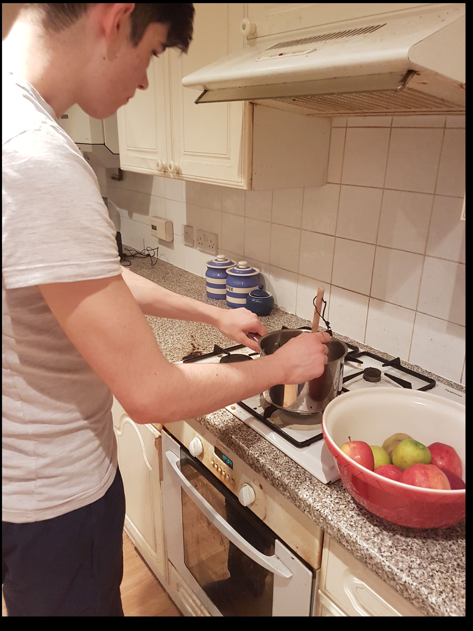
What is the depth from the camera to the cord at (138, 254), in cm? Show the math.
Opposite edges: (121, 257), (158, 258)
Real span parallel to the image plane: about 18.5 cm
Span in the image = sqrt((158 - 121)^2 + (258 - 257)^2) = 37 px
Focal length: about 460 px
Distance = focal length * real span / span in the image = 460 * 18.5 / 37 = 230.0 cm
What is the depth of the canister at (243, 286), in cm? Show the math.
Opposite edges: (242, 261), (242, 306)
Real span parallel to the image plane: about 17.2 cm
Span in the image = 306 - 261 = 45 px
Distance = focal length * real span / span in the image = 460 * 17.2 / 45 = 175.8 cm
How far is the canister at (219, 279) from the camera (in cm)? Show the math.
Opposite edges: (223, 254), (211, 298)
Real span parallel to the image plane: about 18.0 cm
Span in the image = sqrt((223 - 211)^2 + (298 - 254)^2) = 46 px
Distance = focal length * real span / span in the image = 460 * 18.0 / 46 = 180.0 cm
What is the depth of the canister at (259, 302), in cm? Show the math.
Opposite edges: (262, 285), (247, 309)
Real span parallel to the image plane: about 10.3 cm
Span in the image = sqrt((262 - 247)^2 + (309 - 285)^2) = 28 px
Distance = focal length * real span / span in the image = 460 * 10.3 / 28 = 169.2 cm
